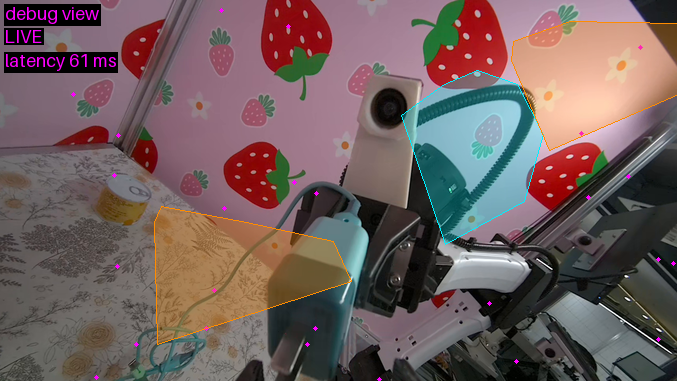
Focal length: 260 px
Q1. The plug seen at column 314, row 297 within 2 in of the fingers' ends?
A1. yes

